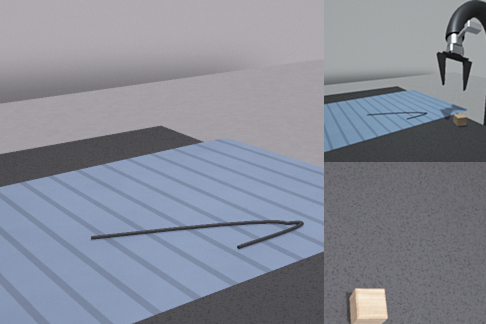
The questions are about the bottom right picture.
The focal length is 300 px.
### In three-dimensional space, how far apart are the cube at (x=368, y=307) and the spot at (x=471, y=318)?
about 0.113 m

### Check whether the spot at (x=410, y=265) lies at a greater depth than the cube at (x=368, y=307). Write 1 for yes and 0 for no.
1

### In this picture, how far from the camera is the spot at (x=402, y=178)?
about 0.364 m

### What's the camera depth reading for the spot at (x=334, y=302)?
about 0.259 m

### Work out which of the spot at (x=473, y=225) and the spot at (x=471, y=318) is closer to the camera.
the spot at (x=471, y=318)

